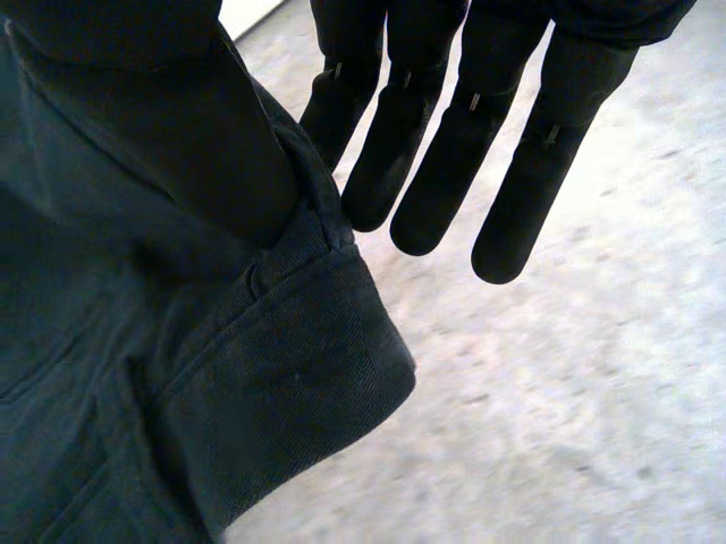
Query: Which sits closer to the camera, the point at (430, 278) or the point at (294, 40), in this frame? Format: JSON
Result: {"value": "point at (430, 278)"}
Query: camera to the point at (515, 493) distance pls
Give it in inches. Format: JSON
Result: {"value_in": 15.7}
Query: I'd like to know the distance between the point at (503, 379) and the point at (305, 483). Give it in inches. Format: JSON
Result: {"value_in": 8.6}
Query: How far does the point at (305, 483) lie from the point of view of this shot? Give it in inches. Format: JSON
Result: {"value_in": 16.7}
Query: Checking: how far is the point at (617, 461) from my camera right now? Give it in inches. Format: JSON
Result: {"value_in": 15.7}
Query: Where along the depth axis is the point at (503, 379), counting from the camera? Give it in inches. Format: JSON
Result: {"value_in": 17.7}
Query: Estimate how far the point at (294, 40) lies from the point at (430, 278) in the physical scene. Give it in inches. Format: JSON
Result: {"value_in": 26.9}
